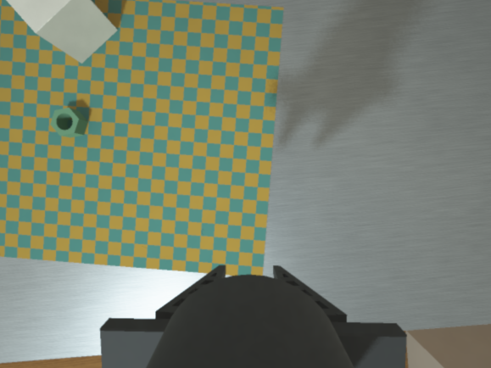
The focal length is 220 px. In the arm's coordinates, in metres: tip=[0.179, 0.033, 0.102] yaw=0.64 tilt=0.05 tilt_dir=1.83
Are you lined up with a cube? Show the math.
Cube: at (58, 11)
Going straight down, the gripper lands at: (247, 227)
Offset right in the picture ≈ -0.154 m
Offset up in the picture ≈ 0.190 m
Picture right, in the arm's axes = (cos(yaw), sin(yaw)) = (cos(0.64), sin(0.64)) = (0.802, 0.597)
Picture up, in the arm's axes = (-sin(yaw), cos(yaw)) = (-0.597, 0.802)
Move = offset right × picture right + offset up × picture up = -0.154 × (0.802, 0.597) + 0.190 × (-0.597, 0.802) = (-0.237, 0.060) m
Target = tip + move = (0.179, 0.033) + (-0.237, 0.060) = (-0.058, 0.093) m
Length of the move = √((-0.237)² + 0.060²) = 0.244 m
Lined up (within 0.02 m)? 0.244 ≥ 0.02, so no
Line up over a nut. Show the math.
Nut: at (63, 121)
Going straight down, the gripper lands at: (247, 227)
Offset right in the picture ≈ -0.190 m
Offset up in the picture ≈ 0.112 m
Picture right, in the arm's axes = (cos(yaw), sin(yaw)) = (cos(0.64), sin(0.64)) = (0.802, 0.597)
Picture up, in the arm's axes = (-sin(yaw), cos(yaw)) = (-0.597, 0.802)
Move = offset right × picture right + offset up × picture up = -0.190 × (0.802, 0.597) + 0.112 × (-0.597, 0.802) = (-0.219, -0.024) m
Target = tip + move = (0.179, 0.033) + (-0.219, -0.024) = (-0.040, 0.009) m
Length of the move = √((-0.219)² + (-0.024)²) = 0.220 m
Lined up to begin with (within 0.02 m)? 0.220 ≥ 0.02, so no
